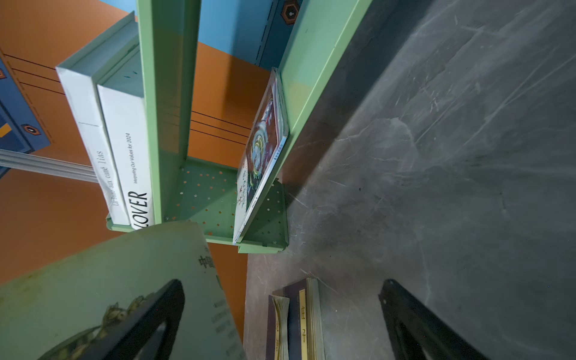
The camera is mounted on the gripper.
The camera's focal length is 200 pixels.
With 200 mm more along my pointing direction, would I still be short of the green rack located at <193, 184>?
yes
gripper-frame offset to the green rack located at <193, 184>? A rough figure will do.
left: 21 cm; down: 14 cm; forward: 35 cm
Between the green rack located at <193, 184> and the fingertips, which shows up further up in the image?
the green rack located at <193, 184>
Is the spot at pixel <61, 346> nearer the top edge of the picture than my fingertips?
no
